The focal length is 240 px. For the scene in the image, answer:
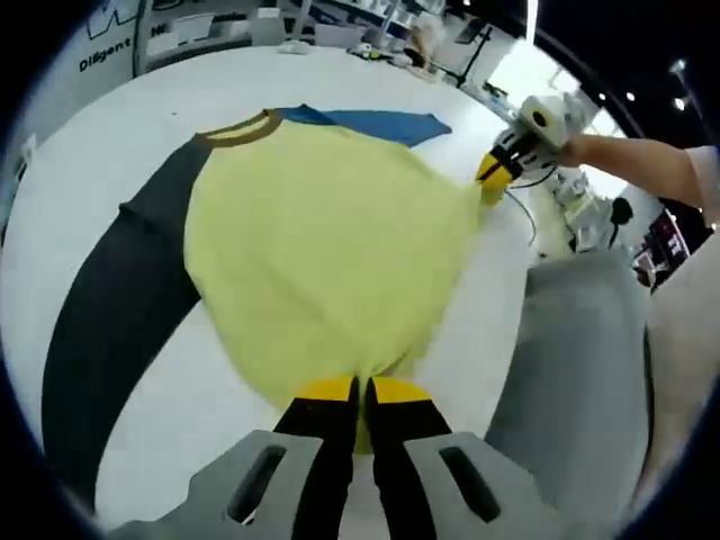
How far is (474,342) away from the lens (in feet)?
0.683

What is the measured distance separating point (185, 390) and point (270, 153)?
252 millimetres

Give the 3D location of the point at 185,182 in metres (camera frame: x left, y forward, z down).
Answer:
(0.184, 0.181, -0.088)

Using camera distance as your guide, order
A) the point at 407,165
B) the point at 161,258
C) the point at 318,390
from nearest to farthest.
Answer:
the point at 318,390
the point at 161,258
the point at 407,165

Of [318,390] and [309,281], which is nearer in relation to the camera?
[318,390]

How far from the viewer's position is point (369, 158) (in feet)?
0.984

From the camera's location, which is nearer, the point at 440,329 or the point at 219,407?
the point at 219,407

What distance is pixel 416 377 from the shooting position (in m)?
0.172

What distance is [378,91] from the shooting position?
0.516 metres

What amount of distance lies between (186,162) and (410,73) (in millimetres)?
1289

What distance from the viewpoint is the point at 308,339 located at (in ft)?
0.519

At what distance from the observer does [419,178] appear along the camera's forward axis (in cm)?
31.5

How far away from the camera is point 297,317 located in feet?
0.535

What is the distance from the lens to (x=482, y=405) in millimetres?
177

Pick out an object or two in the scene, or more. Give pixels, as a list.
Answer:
- white bench (124, 146)

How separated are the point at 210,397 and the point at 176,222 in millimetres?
150

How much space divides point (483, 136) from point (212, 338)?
870mm

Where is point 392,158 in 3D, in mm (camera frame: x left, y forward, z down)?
(-40, 320, -162)
